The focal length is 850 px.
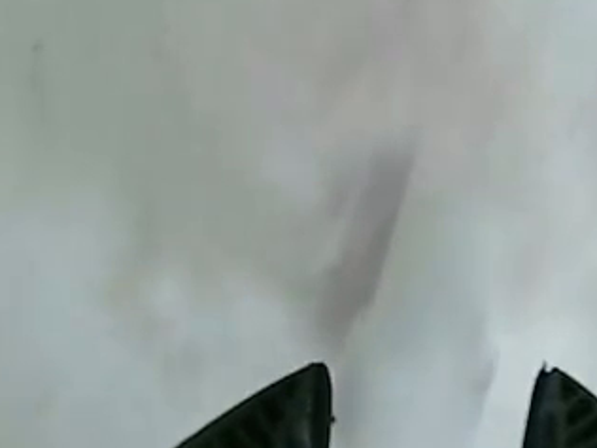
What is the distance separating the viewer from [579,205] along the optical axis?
130mm

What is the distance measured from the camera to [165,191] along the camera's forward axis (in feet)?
0.450

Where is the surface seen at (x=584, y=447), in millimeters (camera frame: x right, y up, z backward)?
(38, -30, -109)

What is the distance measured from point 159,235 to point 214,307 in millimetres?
15

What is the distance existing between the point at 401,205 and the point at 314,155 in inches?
0.61

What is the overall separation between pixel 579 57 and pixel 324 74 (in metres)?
0.037

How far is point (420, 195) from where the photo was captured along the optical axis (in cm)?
13.2

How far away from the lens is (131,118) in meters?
0.134

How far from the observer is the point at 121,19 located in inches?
5.13

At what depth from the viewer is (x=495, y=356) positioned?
13.8 centimetres

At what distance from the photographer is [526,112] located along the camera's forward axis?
12.7 centimetres

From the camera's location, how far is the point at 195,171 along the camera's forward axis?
13.6 cm

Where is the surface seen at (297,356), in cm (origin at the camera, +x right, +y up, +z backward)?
(0.0, -2.2, -14.3)

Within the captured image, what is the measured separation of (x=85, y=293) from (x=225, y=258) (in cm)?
2.4

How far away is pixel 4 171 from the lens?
0.457 feet

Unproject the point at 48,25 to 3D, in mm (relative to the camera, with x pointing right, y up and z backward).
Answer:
(-36, 28, -132)

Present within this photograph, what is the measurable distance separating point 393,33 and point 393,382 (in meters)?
0.057

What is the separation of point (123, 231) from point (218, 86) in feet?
0.093
